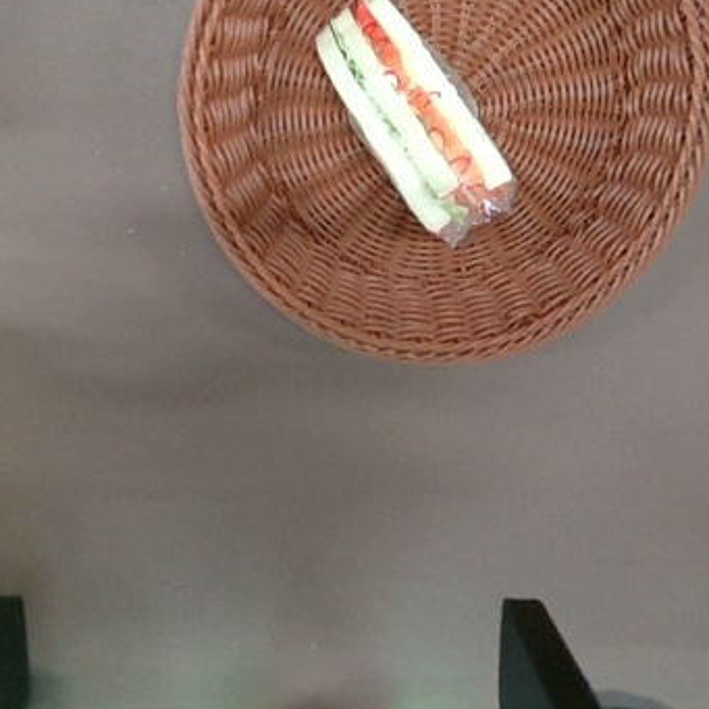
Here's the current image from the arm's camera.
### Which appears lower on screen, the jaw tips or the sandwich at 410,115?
the jaw tips

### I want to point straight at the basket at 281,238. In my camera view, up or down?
up

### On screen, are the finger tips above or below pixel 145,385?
below

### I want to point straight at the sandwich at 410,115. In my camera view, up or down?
up

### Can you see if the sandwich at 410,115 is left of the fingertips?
no

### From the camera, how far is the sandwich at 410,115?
15.9 inches

